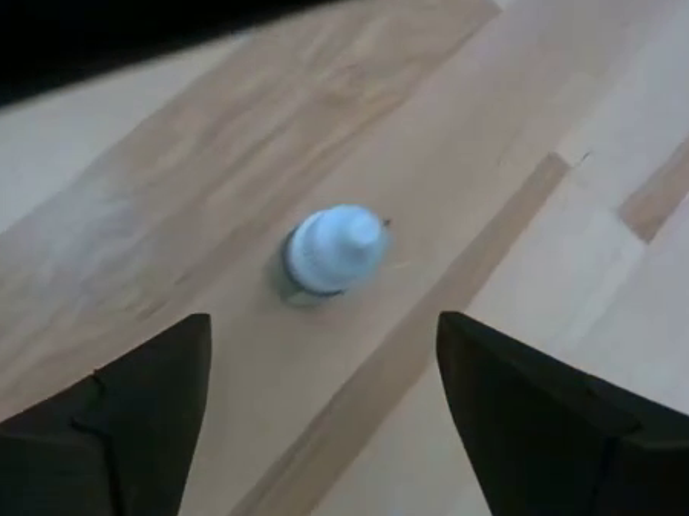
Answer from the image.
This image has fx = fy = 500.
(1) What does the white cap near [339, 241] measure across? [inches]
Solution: About 0.6in.
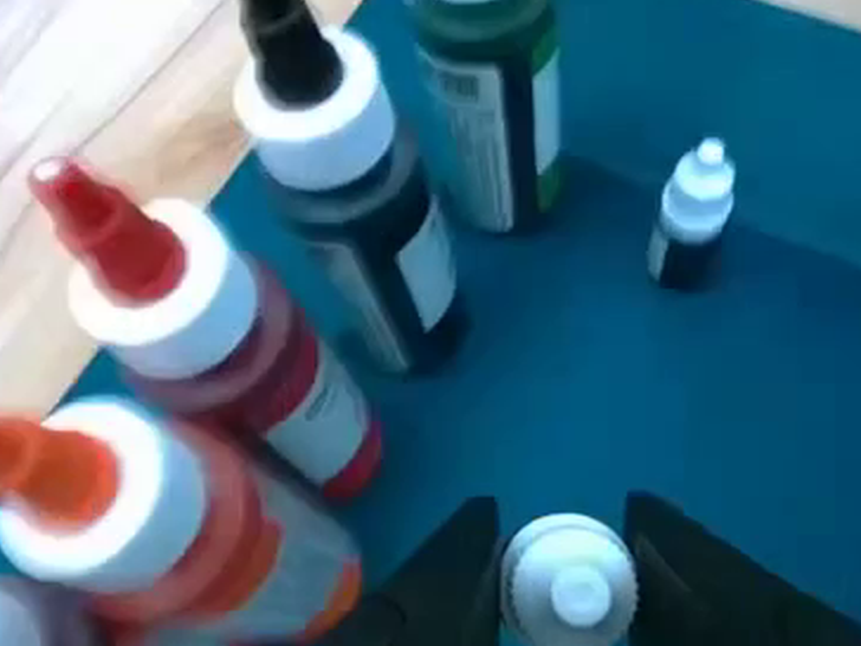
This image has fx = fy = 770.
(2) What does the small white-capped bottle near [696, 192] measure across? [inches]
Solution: About 0.7in.
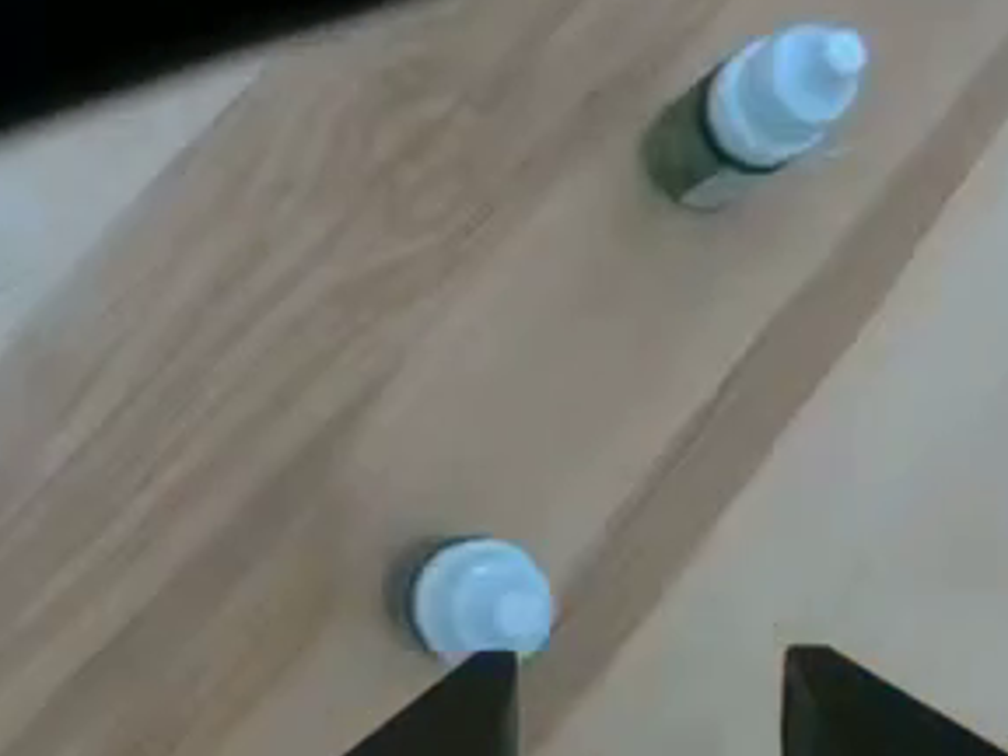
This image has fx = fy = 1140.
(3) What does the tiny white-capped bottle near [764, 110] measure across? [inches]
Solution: About 0.7in.
